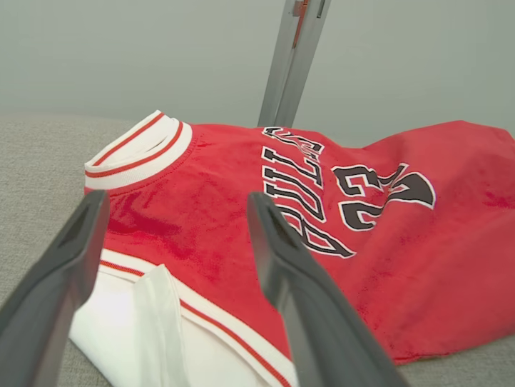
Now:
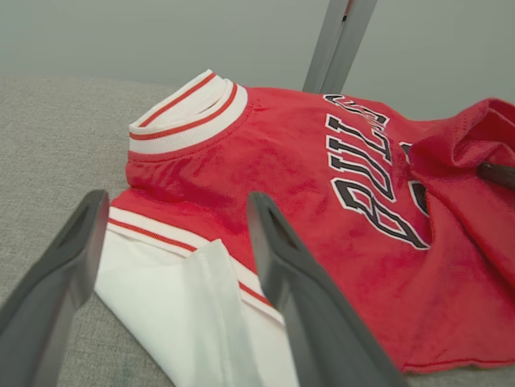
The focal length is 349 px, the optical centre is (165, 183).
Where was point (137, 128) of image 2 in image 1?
[91, 166]
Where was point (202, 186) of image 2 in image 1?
[151, 217]
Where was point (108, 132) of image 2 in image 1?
[69, 168]
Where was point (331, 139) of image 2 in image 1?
[266, 169]
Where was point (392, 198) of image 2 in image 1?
[322, 218]
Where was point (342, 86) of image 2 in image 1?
[294, 116]
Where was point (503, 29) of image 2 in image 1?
[432, 58]
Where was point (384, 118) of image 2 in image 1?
[319, 146]
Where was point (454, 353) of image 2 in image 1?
hidden
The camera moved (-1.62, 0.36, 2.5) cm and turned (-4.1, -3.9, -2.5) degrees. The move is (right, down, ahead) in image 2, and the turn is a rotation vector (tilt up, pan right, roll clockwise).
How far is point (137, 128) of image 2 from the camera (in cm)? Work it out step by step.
In image 1: (91, 166)
Lens distortion: small
Without the rotation = (91, 166) rotated by (4.1, 3.9, 2.5) degrees = (116, 139)
Disparity in x = 116 − 137 = -21 px
Pixels from centre = 116 − 165 = -49 px
Depth = (focal length × move right − pixels from centre × move ahead) / disparity = (349 × (-1.62) − (-49) × 2.5) / (-21) = (-565.38 − (-122.5)) / (-21) = -442.88 / (-21) = 21.1 cm
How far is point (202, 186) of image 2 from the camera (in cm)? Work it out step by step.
In image 1: (151, 217)
Lens distortion: small
Without the rotation = (151, 217) rotated by (4.1, 3.9, 2.5) degrees = (174, 192)
Disparity in x = 174 − 202 = -28 px
Pixels from centre = 174 − 165 = 9 px
Depth = (focal length × move right − pixels from centre × move ahead) / disparity = (349 × (-1.62) − 9 × 2.5) / (-28) = (-565.38 − 22.5) / (-28) = -587.88 / (-28) = 21.0 cm
